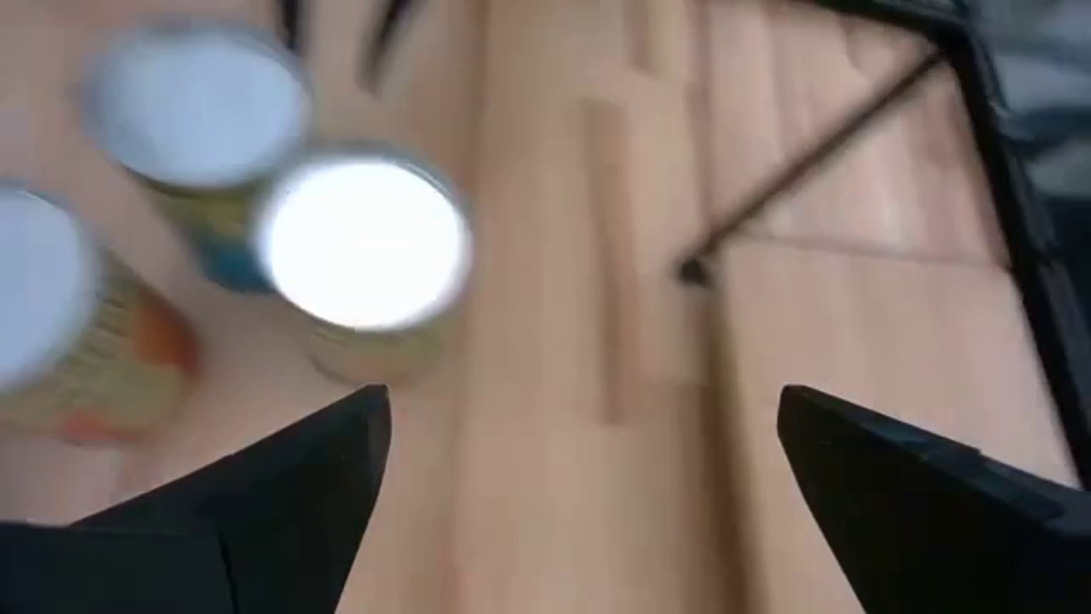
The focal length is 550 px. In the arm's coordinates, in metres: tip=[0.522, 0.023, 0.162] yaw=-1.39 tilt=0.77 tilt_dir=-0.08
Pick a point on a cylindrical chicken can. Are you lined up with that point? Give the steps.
Cylindrical chicken can: at (195, 92)
Spot straight below the gripper: (480, 475)
Gap right in the image ≈ -0.117 m
Gap up in the image ≈ 0.114 m
Image right, in the arm's axes = (cos(yaw), sin(yaw)) = (cos(-1.39), sin(-1.39)) = (0.180, -0.984)
Image up, in the arm's axes = (-sin(yaw), cos(yaw)) = (0.984, 0.180)
Move = gap right × image right + gap up × image up = -0.117 × (0.180, -0.984) + 0.114 × (0.984, 0.180) = (0.091, 0.136) m
New position = tip + move = (0.522, 0.023) + (0.091, 0.136) = (0.613, 0.159) m
Distance to move = √(0.091² + 0.136²) = 0.164 m
Lined up (within 0.02 m)? 0.164 ≥ 0.02, so no
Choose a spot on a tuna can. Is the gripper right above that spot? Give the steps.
Tuna can: at (362, 229)
Spot straight below the gripper: (480, 475)
Gap right in the image ≈ -0.056 m
Gap up in the image ≈ 0.069 m
Image right, in the arm's axes = (cos(yaw), sin(yaw)) = (cos(-1.39), sin(-1.39)) = (0.180, -0.984)
Image up, in the arm's axes = (-sin(yaw), cos(yaw)) = (0.984, 0.180)
Move = gap right × image right + gap up × image up = -0.056 × (0.180, -0.984) + 0.069 × (0.984, 0.180) = (0.058, 0.068) m
New position = tip + move = (0.522, 0.023) + (0.058, 0.068) = (0.580, 0.091) m
Distance to move = √(0.058² + 0.068²) = 0.089 m
Lined up (within 0.02 m)? 0.089 ≥ 0.02, so no
